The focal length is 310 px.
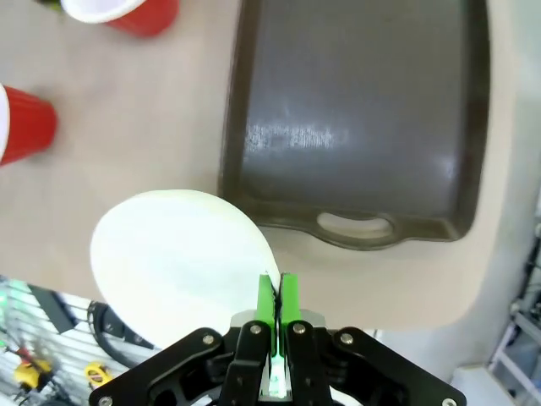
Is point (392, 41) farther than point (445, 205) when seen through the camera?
No

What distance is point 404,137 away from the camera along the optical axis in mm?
306

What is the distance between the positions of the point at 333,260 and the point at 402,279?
9.6 centimetres

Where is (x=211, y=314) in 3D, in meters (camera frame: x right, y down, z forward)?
(-0.039, 0.064, 0.178)

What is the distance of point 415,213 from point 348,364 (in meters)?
0.28

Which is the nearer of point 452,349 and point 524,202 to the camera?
point 524,202

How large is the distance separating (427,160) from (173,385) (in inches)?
12.88

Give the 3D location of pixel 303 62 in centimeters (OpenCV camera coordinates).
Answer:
(2.9, -15.0, 28.6)

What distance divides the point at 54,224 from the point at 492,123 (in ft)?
1.87

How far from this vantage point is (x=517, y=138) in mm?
1192

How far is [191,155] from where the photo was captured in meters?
0.31

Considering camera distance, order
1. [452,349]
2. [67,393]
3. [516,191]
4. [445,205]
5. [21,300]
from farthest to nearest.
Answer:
[452,349] > [516,191] > [67,393] > [21,300] > [445,205]

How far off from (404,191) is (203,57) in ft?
0.85

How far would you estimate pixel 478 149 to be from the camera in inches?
11.57

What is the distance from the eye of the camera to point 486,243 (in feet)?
1.13

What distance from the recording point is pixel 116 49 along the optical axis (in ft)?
0.91

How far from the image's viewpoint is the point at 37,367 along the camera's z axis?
0.50 metres

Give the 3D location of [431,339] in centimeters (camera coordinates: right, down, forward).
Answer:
(86.5, 71.5, 143.3)

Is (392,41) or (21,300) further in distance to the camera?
(21,300)

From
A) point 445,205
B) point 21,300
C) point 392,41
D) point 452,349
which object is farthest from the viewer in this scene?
point 452,349

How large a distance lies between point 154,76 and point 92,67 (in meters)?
0.08

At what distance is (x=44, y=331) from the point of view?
20.27 inches

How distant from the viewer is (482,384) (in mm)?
1329
